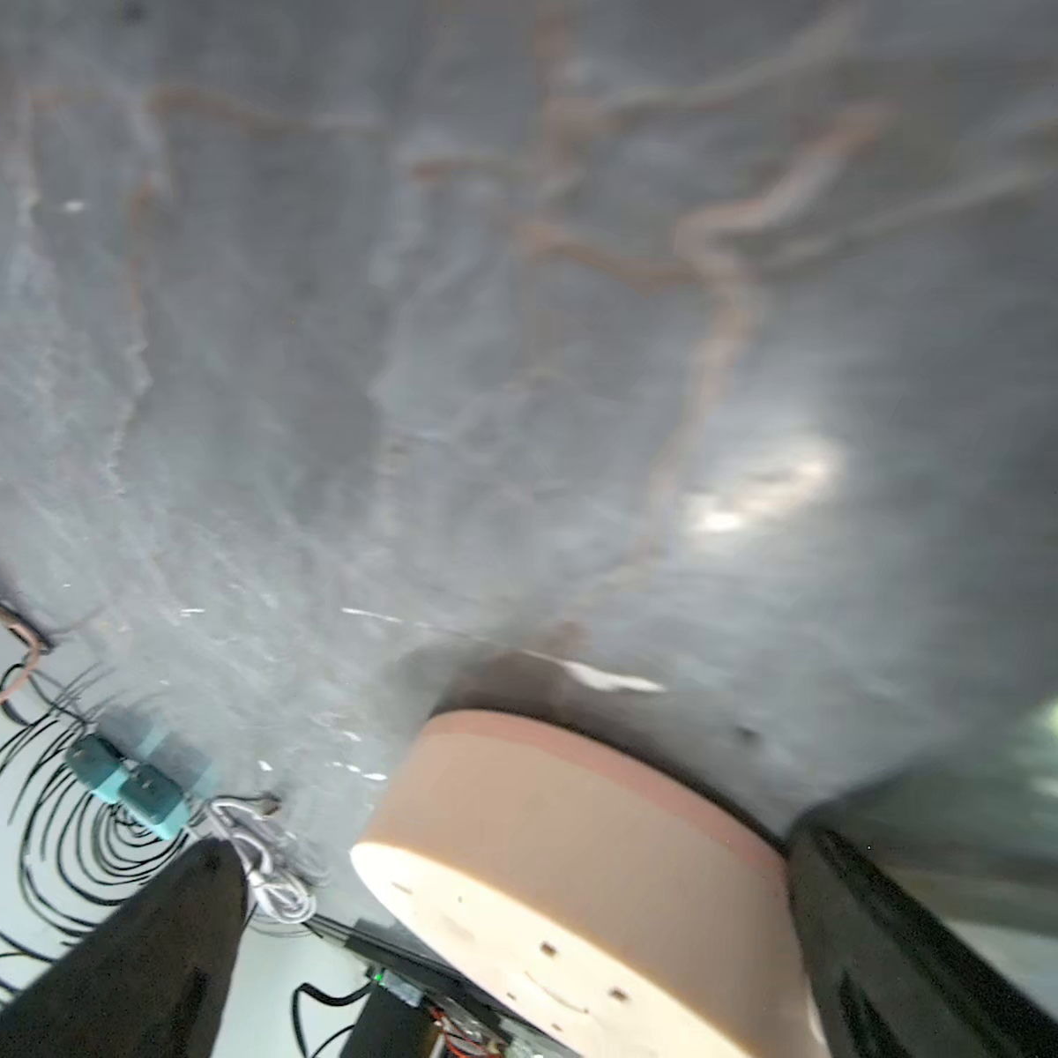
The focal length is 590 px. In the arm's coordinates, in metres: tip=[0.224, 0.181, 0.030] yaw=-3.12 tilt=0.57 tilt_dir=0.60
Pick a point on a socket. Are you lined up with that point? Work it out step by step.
Socket: at (569, 871)
Where the gripper would land: (510, 860)
Gap right in the image ≈ 0.009 m
Gap up in the image ≈ 0.002 m
Image right, in the arm's axes = (cos(yaw), sin(yaw)) = (cos(-3.12), sin(-3.12)) = (-1.000, -0.022)
Image up, in the arm's axes = (-sin(yaw), cos(yaw)) = (0.022, -1.000)
Move = gap right × image right + gap up × image up = 0.009 × (-1.000, -0.022) + 0.002 × (0.022, -1.000) = (-0.009, -0.002) m
New position = tip + move = (0.224, 0.181) + (-0.009, -0.002) = (0.215, 0.179) m
Length of the move = √((-0.009)² + (-0.002)²) = 0.009 m
Lined up (within 0.02 m)? 0.009 < 0.02, so yes
